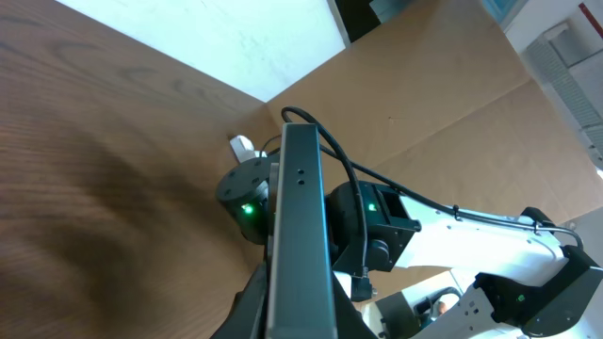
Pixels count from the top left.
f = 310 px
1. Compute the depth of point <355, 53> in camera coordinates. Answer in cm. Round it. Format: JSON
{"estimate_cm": 105}
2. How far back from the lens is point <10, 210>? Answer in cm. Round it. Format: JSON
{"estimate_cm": 27}
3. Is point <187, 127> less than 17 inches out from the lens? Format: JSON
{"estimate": false}
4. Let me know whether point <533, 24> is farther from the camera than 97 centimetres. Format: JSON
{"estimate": true}
